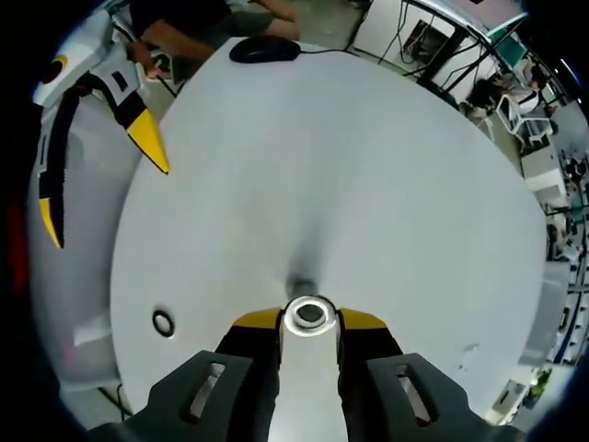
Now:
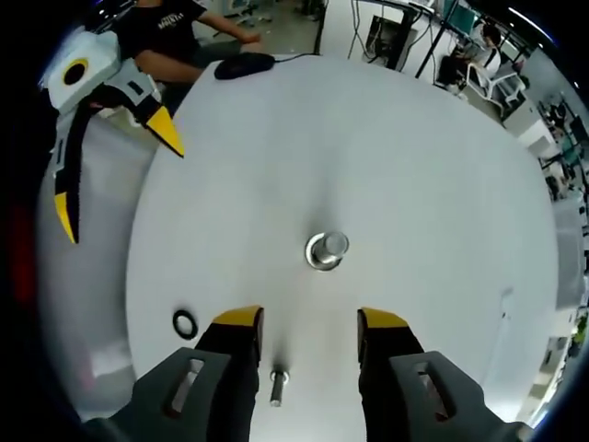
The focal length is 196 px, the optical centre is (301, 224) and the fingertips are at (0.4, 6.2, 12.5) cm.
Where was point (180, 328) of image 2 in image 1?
[159, 326]
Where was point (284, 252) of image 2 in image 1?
[267, 270]
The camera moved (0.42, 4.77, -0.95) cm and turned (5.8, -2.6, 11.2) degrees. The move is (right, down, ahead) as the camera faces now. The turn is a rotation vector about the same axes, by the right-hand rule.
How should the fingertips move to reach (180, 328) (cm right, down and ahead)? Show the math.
Match in image 1: (159, 326)
Lens distortion: too large to triangulate
Depth ≈ 16.6 cm
Right of the camera ≈ -13.6 cm
Down from the camera ≈ 11.7 cm
Offset = (right, down, depth) - fingertips = (-13.6, 11.7, 16.6) - (0.4, 6.2, 12.5) = (-14.0, 5.5, 4.1) cm
Between the fingers? no
